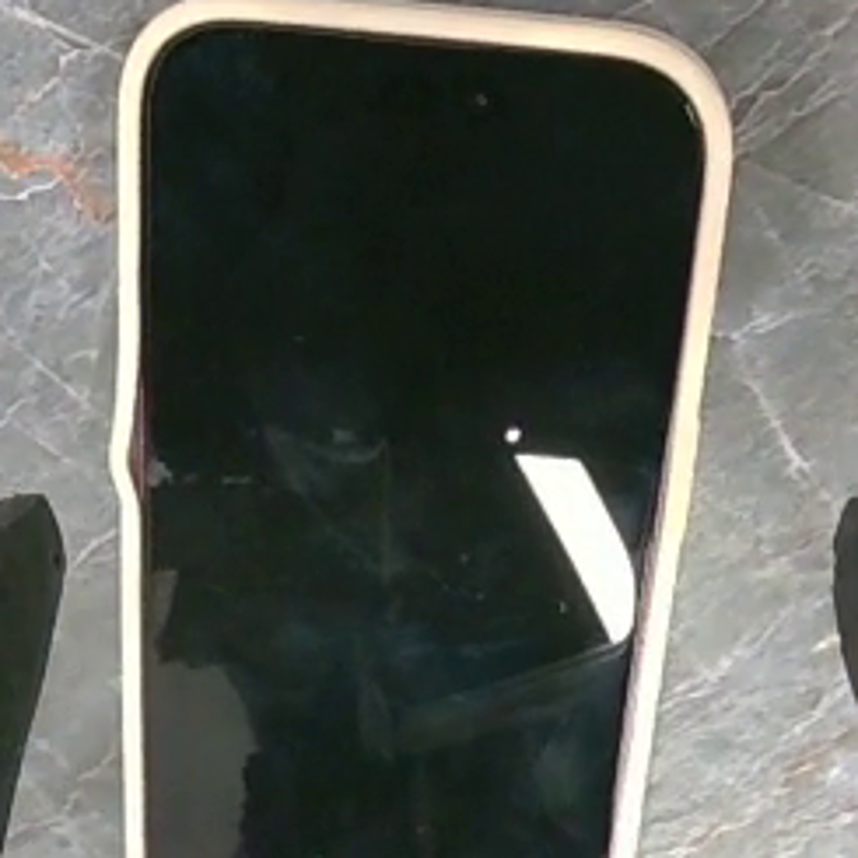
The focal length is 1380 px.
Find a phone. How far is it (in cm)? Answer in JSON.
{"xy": [418, 509], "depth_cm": 18.2}
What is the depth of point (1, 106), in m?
0.182
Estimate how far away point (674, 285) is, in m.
0.167
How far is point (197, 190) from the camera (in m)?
0.171
